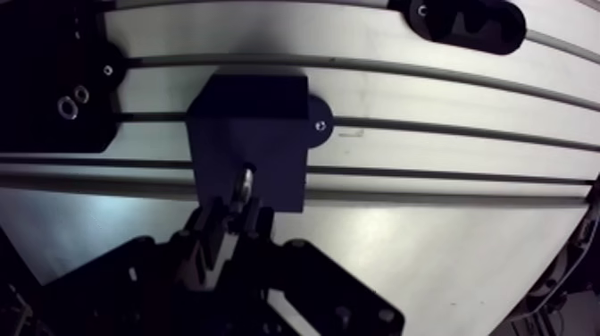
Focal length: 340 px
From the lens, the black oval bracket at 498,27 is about 18.4 centimetres away.
